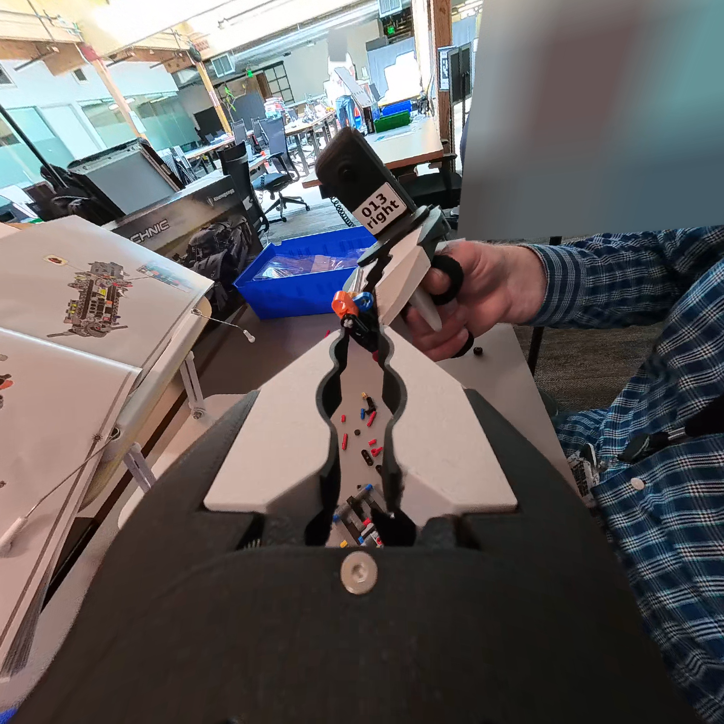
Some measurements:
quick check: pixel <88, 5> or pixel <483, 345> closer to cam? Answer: pixel <483, 345>
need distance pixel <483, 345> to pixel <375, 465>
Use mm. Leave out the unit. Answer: 258
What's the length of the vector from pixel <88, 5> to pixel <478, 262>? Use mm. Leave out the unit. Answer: 7432
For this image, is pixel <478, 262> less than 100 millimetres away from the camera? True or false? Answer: false
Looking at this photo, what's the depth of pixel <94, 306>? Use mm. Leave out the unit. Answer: 337
